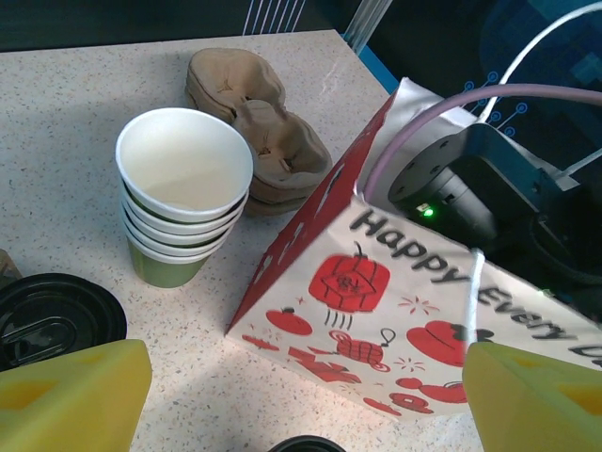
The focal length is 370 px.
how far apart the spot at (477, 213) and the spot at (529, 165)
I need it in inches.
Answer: 1.7 in
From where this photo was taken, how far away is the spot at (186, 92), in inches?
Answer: 17.2 in
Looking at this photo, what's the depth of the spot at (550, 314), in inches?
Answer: 7.3 in
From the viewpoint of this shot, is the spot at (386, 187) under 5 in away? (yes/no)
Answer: no
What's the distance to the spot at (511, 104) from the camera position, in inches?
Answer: 24.3 in
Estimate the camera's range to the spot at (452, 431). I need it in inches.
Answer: 16.3 in
